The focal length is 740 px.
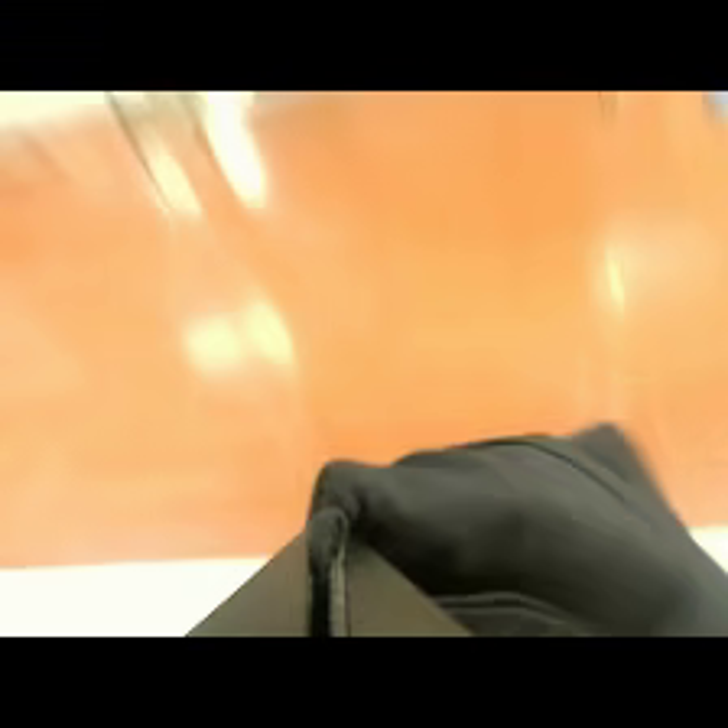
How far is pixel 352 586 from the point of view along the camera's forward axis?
6.20 inches

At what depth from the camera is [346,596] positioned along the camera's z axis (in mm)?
158

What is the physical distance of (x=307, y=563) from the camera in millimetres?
170

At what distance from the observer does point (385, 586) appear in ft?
0.506

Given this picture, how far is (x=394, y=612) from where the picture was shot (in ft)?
0.462
